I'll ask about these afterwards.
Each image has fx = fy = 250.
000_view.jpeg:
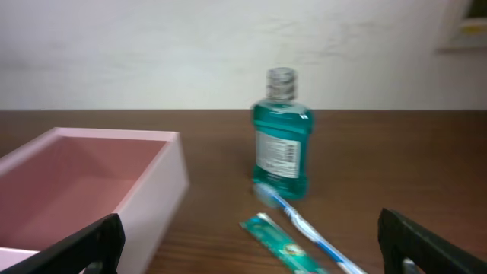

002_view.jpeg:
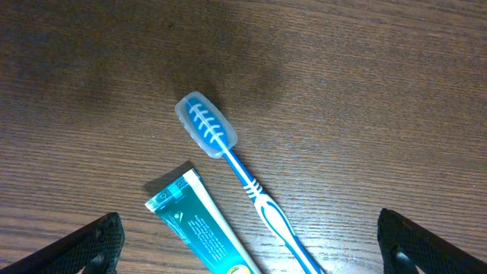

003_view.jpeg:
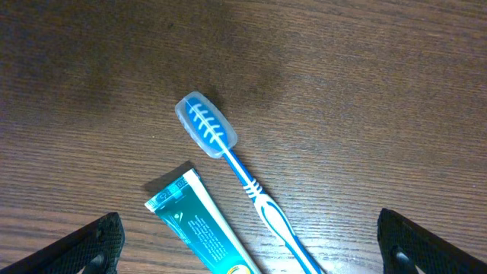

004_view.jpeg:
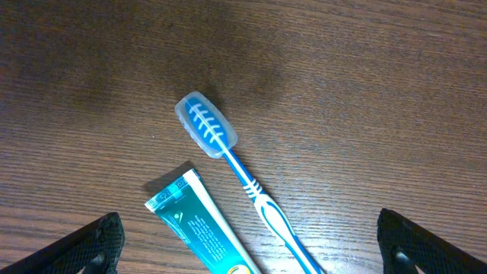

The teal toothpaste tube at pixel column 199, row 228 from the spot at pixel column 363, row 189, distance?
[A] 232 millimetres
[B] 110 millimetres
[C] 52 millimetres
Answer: [B]
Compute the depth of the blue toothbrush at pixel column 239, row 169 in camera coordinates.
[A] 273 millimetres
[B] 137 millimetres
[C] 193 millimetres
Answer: [B]
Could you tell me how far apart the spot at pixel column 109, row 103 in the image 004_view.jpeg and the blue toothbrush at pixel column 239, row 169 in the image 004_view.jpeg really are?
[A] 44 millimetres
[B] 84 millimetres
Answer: [B]
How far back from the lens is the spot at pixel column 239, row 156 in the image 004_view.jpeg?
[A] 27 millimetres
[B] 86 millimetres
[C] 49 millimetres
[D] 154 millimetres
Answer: [D]
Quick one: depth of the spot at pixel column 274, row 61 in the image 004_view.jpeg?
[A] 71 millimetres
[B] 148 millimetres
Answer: [B]
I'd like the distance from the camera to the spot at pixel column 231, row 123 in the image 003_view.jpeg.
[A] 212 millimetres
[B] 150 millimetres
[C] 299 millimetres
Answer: [B]
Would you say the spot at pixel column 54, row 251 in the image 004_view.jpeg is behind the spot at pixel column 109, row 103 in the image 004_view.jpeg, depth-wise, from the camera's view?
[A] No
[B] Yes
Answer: [A]
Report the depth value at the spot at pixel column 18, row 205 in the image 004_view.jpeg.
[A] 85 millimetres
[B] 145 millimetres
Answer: [B]
